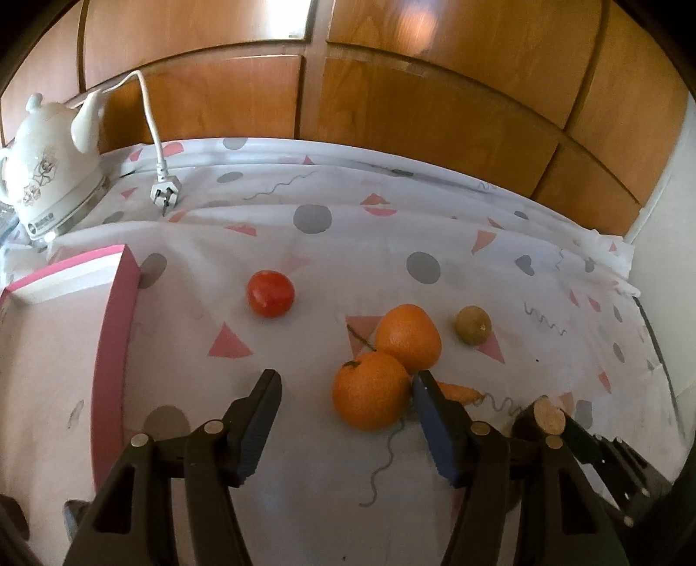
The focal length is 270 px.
Prompt: i need the depth for pixel [375, 268]
Response: About 20.2 cm.

Prompt: What's the depth of the brownish round fruit located at [473, 325] in this frame?
Response: About 16.7 cm.

Prompt: The pink box located at [118, 331] — depth?
Response: About 11.2 cm.

Prompt: Tell me the distance from the camera to pixel [285, 131].
Response: About 28.4 cm.

Prompt: Compared with the tomato located at [271, 293], is pixel [539, 265] closer to the camera?
Response: No.

